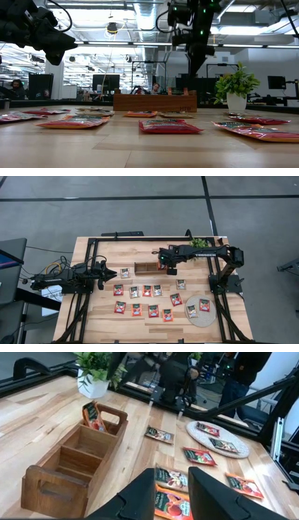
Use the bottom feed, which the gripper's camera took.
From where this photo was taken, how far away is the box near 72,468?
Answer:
333 mm
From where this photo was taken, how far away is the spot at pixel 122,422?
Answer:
453 mm
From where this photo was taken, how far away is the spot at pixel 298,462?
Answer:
766 mm
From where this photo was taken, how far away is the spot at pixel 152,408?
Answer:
726 mm
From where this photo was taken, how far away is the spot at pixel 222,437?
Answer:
663 mm
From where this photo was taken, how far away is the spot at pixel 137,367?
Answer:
395 mm
